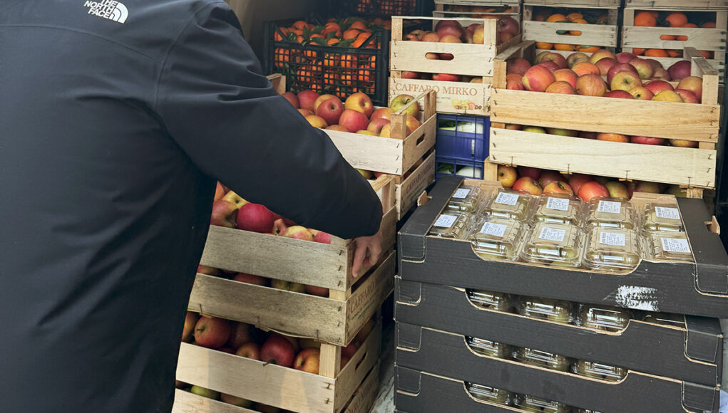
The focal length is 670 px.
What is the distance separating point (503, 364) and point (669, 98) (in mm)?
1295

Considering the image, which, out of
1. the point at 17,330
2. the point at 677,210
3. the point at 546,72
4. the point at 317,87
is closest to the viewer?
the point at 17,330

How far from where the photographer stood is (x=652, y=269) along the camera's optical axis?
1777 mm

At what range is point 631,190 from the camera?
8.61ft

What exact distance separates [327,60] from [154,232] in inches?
78.6

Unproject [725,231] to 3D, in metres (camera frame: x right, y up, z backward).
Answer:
(1.69, -0.12, -3.12)

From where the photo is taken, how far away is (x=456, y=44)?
112 inches

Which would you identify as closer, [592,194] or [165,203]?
[165,203]

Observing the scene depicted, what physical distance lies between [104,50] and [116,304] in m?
0.50

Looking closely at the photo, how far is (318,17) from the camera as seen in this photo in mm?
4219

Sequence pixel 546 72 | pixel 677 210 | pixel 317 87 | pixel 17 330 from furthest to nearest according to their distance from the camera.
pixel 317 87 > pixel 546 72 > pixel 677 210 > pixel 17 330

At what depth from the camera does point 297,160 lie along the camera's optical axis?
4.56 feet

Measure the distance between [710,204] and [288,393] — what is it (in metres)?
1.74

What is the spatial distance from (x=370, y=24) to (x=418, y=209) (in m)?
2.01

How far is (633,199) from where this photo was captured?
239 centimetres

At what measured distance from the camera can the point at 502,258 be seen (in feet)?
6.36

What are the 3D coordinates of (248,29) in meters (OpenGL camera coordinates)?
(-0.62, 0.95, -3.56)

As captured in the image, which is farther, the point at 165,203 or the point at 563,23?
the point at 563,23

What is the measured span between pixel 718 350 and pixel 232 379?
1.49 meters

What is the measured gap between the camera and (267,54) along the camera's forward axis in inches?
132

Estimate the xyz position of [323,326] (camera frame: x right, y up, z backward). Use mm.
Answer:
(-128, -378, -2100)

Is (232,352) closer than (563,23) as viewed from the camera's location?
Yes

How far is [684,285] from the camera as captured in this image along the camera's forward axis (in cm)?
176
